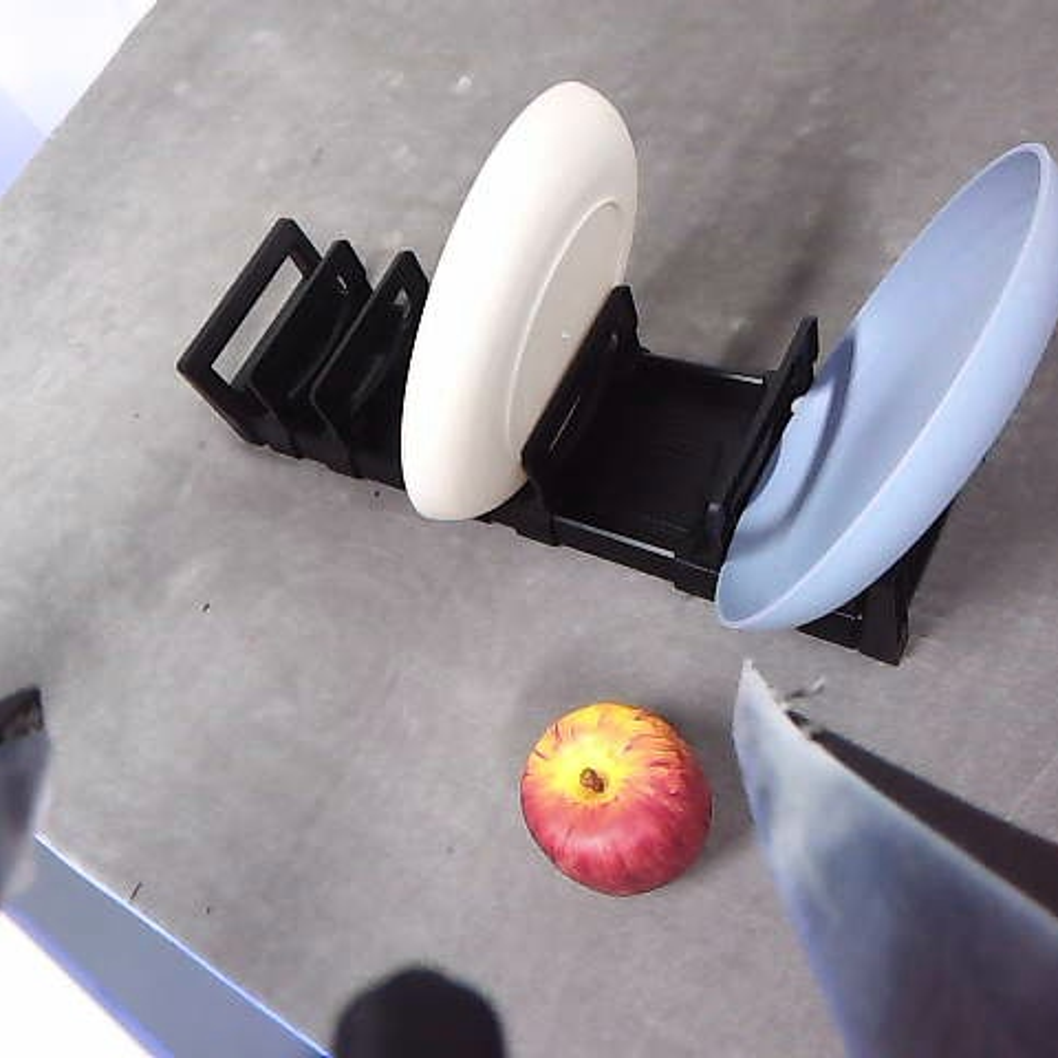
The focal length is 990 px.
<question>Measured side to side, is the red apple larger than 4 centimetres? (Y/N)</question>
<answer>Y</answer>
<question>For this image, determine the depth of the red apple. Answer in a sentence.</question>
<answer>The range from the camera to the red apple is 37.5 centimetres.</answer>
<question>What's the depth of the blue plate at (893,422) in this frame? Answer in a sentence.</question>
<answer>The blue plate at (893,422) is at a depth of 41.0 centimetres.</answer>
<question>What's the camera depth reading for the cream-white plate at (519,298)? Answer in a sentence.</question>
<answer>The picture puts the cream-white plate at (519,298) at a depth of 37.2 centimetres.</answer>
